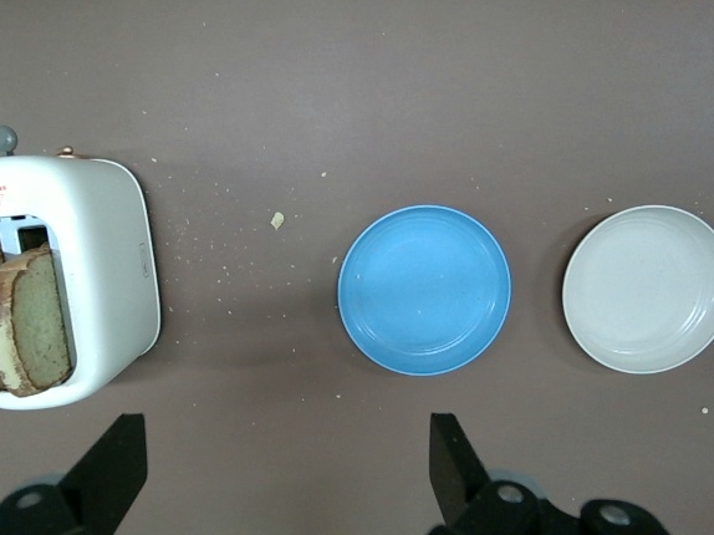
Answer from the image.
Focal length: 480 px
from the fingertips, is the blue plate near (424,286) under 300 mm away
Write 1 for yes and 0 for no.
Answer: 0
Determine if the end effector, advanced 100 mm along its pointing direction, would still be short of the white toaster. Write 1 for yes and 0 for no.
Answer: 1
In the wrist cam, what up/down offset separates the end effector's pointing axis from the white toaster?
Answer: Up by 72 mm
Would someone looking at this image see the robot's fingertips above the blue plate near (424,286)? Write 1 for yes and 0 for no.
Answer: 0
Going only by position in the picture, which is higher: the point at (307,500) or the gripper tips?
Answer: The gripper tips
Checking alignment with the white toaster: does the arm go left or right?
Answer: Left
